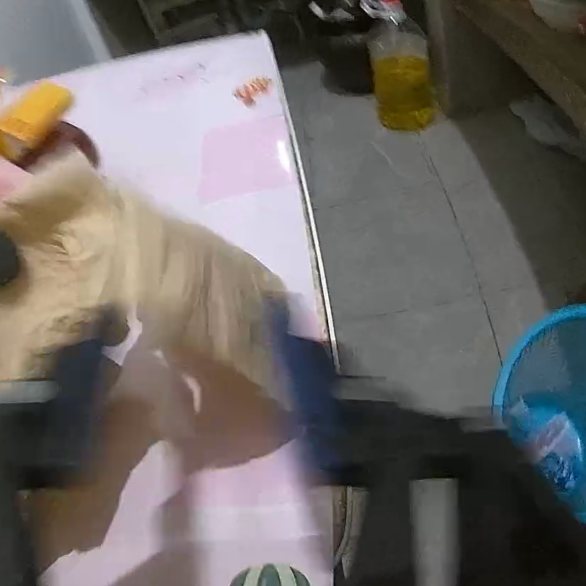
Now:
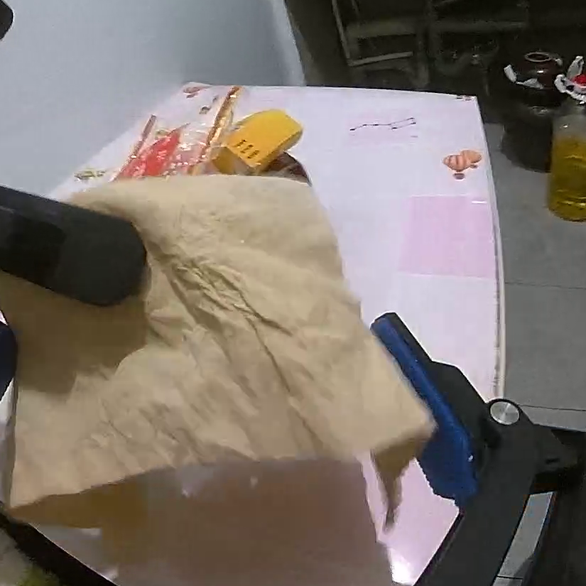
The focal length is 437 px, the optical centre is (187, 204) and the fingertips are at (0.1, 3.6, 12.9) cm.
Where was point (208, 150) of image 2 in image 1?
out of view
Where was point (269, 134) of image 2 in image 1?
[37, 106]
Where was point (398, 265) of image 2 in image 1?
[200, 197]
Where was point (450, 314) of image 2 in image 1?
[258, 226]
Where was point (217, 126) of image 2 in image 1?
out of view
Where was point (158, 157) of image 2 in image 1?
out of view
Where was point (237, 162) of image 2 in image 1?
[10, 139]
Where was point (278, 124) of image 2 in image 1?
[45, 95]
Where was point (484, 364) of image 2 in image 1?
[301, 265]
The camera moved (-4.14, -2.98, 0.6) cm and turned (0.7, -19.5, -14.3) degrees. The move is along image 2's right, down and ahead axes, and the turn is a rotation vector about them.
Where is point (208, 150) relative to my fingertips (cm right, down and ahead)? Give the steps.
In image 1: out of view, so can't triangulate
Depth by eye ≈ 30.0 cm
Right of the camera = (x − centre x) × depth / focal length = (208 − 187) × 30.0 / 437 = 1.4 cm
Down from the camera = (y − centre y) × depth / focal length = (150 − 204) × 30.0 / 437 = -3.7 cm
From the fingertips = (right, down, depth) − fingertips = (1.4, -3.7, 30.0) − (0.1, 3.6, 12.9) = (1.3, -7.3, 17.1) cm
Between the fingers? no
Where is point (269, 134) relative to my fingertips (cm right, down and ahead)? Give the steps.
In image 1: (37, 106)
Lens distortion: too large to triangulate
Depth by eye ≈ 32.4 cm
Right of the camera ≈ 6.2 cm
Down from the camera ≈ -5.3 cm
From the fingertips = (right, down, depth) − fingertips = (6.2, -5.3, 32.4) − (0.1, 3.6, 12.9) = (6.1, -8.9, 19.5) cm
Between the fingers? no
